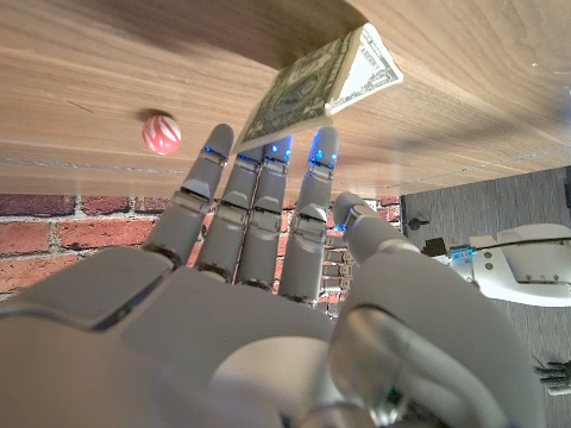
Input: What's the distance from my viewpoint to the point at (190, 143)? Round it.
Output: Looks like 32 centimeters.
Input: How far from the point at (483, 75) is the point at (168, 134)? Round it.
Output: 27 centimeters
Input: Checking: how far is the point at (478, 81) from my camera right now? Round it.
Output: 22 centimeters or so.
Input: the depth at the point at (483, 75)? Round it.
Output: Somewhere near 21 centimeters.
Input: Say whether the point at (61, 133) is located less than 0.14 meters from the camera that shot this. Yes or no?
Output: No
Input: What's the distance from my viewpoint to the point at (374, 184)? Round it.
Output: The point at (374, 184) sits about 72 centimeters away.
